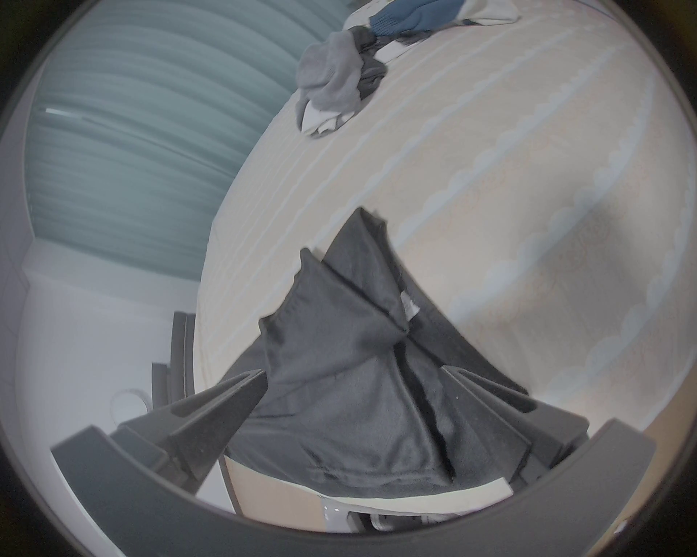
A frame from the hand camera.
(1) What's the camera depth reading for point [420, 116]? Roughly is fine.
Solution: 16 cm.
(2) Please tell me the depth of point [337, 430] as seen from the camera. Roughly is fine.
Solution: 14 cm.
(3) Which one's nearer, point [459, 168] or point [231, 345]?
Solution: Point [459, 168].
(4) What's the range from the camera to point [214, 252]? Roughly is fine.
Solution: 80 cm.
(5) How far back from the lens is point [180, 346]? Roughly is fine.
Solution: 161 cm.
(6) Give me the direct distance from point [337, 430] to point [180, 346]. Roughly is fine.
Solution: 248 cm.
